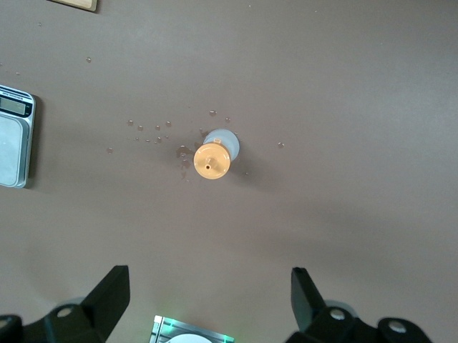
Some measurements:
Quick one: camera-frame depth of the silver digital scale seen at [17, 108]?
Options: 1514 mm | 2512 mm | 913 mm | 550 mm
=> 550 mm
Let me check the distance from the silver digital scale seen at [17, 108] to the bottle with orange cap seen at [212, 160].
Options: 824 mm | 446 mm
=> 446 mm
